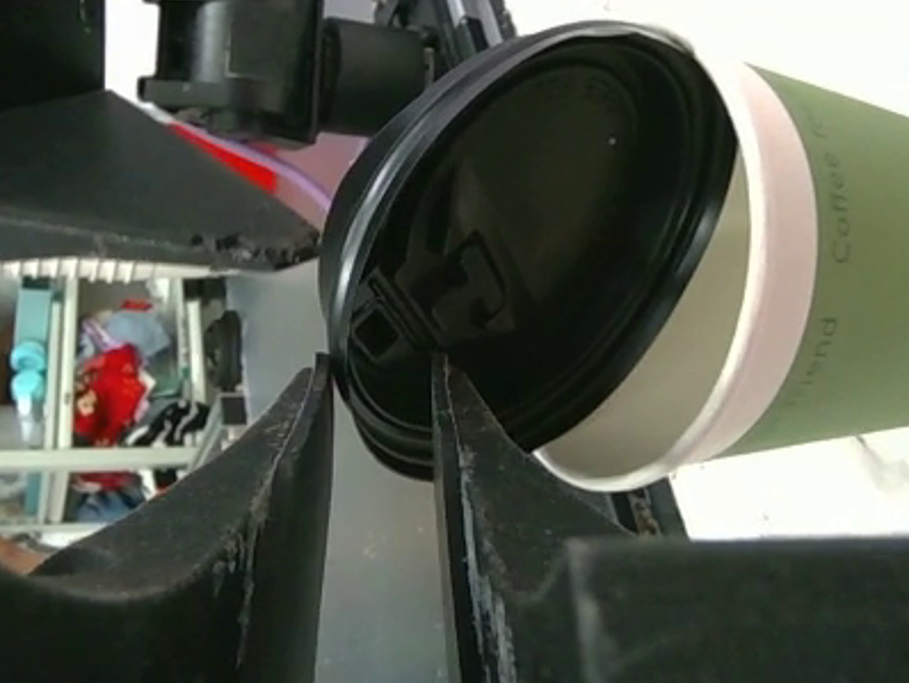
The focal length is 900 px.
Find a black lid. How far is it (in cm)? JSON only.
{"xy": [517, 229], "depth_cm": 16.3}
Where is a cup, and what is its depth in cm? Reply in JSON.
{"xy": [679, 256], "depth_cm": 16.6}
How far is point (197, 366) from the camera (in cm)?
221.2
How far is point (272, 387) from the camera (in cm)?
79.9
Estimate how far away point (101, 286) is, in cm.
229.7
